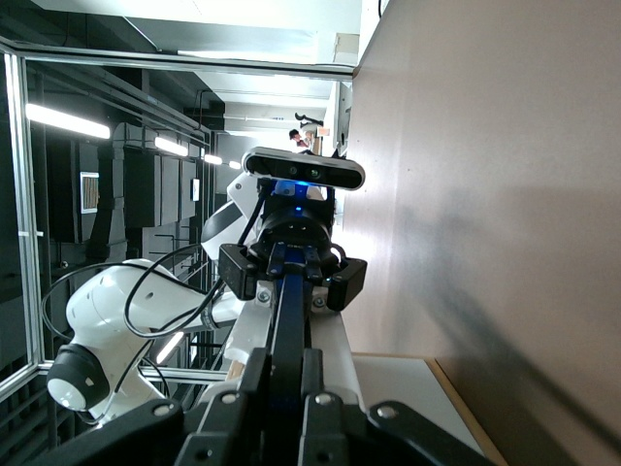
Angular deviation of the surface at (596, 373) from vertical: 90 degrees
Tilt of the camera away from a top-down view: 89 degrees
